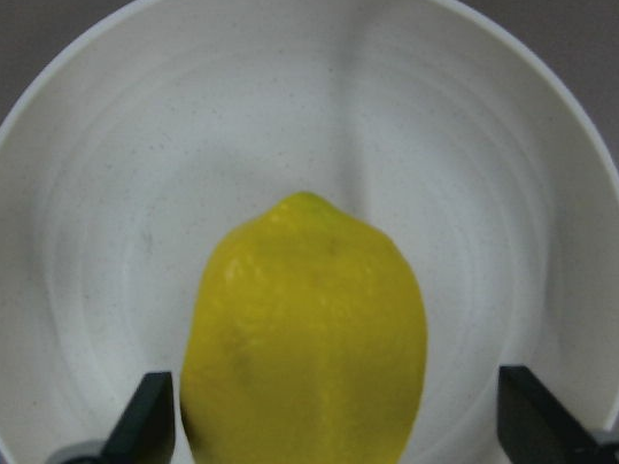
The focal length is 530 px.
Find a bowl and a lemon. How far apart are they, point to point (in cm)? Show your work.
Bowl: pixel (242, 87), depth ≈ 16.7 cm
Lemon: pixel (304, 365), depth ≈ 11.7 cm
Offset across the image ≈ 7.3 cm
Depth offset = 16.7 - 11.7 = 5.0 cm
Distance = √(offset across the image² + depth offset²) = √(7.3² + 5.0²) = 8.8 cm
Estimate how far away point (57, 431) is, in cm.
17.4
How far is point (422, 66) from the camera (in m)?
0.161
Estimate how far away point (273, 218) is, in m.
0.130
